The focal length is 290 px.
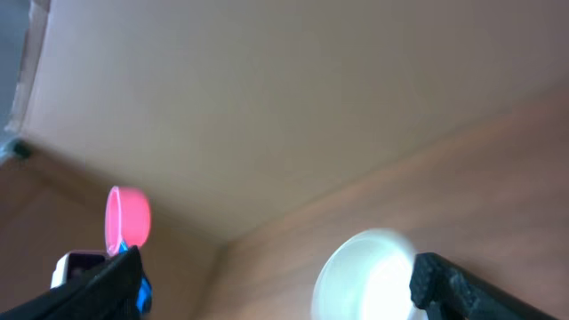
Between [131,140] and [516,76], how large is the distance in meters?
0.89

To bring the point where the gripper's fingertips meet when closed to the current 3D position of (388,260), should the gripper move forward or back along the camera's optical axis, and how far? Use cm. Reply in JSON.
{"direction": "forward", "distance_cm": 34.3}

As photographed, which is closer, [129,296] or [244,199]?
[129,296]

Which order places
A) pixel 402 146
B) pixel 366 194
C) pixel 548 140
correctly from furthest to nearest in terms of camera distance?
pixel 366 194, pixel 402 146, pixel 548 140

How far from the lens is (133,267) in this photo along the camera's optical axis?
3.52 inches

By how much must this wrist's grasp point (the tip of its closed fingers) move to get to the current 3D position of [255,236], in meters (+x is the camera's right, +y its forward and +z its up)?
(-0.086, 0.870, -0.224)

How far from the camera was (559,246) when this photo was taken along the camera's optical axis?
344 millimetres

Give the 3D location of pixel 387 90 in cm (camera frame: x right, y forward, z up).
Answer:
(19.8, 54.0, 13.0)

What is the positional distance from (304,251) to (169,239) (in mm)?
552

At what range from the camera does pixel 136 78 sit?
2.166 feet

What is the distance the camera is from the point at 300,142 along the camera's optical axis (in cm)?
67.9

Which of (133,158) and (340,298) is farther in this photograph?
(133,158)

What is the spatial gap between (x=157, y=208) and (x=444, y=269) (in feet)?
3.57

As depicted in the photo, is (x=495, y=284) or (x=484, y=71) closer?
(x=495, y=284)

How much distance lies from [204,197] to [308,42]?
0.61m

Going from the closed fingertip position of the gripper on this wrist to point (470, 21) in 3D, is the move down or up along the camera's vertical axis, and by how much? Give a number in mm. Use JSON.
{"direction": "up", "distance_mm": 244}

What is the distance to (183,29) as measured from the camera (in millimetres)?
551

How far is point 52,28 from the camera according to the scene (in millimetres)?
617

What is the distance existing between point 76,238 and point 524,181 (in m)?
1.09

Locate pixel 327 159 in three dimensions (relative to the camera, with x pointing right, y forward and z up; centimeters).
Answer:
(11.1, 69.7, 0.0)

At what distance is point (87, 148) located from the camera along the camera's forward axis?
35.25 inches

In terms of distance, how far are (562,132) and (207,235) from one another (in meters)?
1.02

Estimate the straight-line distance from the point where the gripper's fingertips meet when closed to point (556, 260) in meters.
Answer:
0.41

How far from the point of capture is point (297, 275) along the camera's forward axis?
680 millimetres

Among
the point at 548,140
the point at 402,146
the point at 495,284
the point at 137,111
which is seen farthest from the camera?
the point at 137,111

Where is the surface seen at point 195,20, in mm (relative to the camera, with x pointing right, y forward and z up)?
(-160, 532, 259)

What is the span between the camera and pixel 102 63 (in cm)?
65.2
